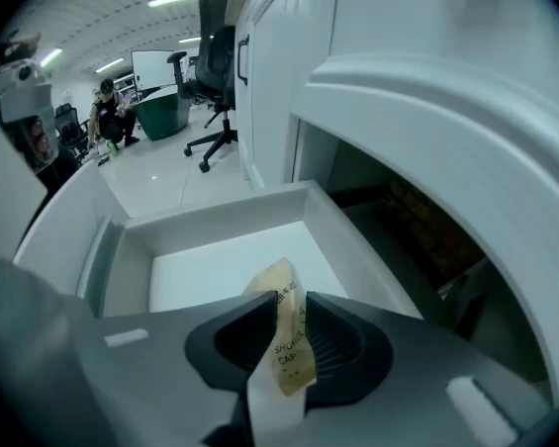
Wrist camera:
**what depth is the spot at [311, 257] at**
Roughly 17.4 centimetres.

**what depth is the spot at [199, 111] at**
Roughly 280.9 centimetres.

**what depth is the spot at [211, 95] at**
Roughly 64.2 centimetres.

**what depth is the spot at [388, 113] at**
Roughly 4.4 centimetres.

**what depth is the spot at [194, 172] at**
Roughly 88.3 centimetres.

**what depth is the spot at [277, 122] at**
Roughly 17.5 centimetres.

